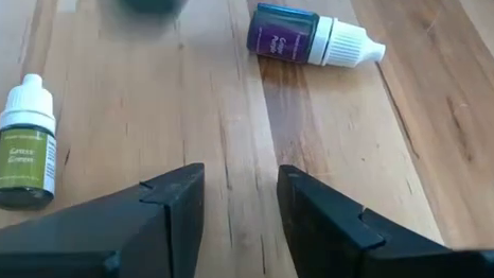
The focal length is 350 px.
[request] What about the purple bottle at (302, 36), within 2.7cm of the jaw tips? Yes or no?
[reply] no
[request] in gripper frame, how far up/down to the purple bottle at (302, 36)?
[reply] up by 1.6in
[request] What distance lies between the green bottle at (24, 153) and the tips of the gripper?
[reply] approx. 2.8in
